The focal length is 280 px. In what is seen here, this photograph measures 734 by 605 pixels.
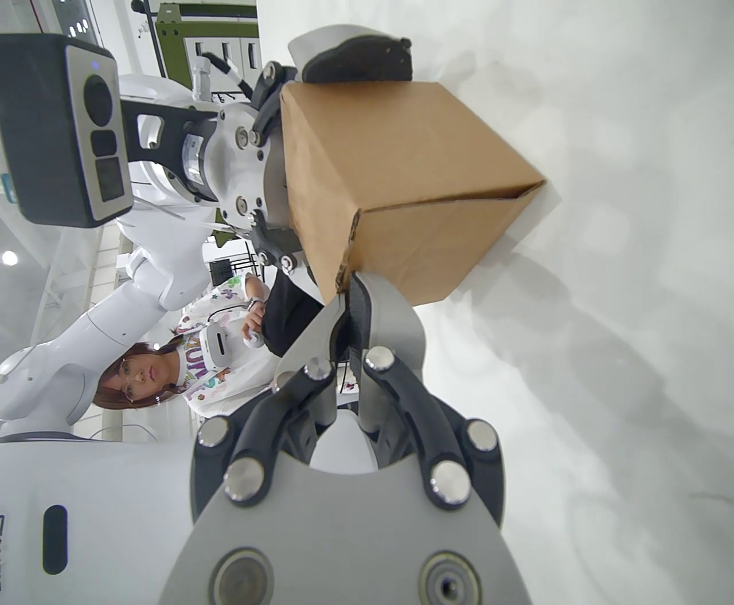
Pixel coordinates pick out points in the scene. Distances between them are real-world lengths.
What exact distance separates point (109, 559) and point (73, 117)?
1.468ft

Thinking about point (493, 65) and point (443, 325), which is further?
point (443, 325)

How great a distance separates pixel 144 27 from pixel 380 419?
6364mm

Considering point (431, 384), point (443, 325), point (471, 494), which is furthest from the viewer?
point (431, 384)

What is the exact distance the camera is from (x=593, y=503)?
0.382 feet

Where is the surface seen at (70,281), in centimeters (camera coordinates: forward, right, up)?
(439.9, -499.3, 9.5)

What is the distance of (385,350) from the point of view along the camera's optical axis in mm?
84

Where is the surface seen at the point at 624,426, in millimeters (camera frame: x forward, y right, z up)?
(98, 105, -55)

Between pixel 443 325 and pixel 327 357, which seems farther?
pixel 443 325

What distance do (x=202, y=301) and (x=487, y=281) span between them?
1.053 m

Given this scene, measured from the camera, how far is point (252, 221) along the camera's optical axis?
0.167m

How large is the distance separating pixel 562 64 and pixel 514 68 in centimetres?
2.0

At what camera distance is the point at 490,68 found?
0.365 feet

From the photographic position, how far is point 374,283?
0.105 meters

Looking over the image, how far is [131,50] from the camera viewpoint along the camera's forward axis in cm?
408.3

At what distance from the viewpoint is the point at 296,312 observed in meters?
0.649

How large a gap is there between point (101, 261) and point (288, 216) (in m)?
6.728

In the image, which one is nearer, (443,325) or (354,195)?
(354,195)

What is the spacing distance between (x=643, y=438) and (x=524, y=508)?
4.37 inches

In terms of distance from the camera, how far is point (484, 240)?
125mm

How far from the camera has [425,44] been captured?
0.138 meters

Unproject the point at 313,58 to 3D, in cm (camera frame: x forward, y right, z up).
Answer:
(10.6, -1.8, 9.3)

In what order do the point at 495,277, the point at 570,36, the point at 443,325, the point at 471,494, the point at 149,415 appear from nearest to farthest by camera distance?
the point at 471,494
the point at 570,36
the point at 495,277
the point at 443,325
the point at 149,415
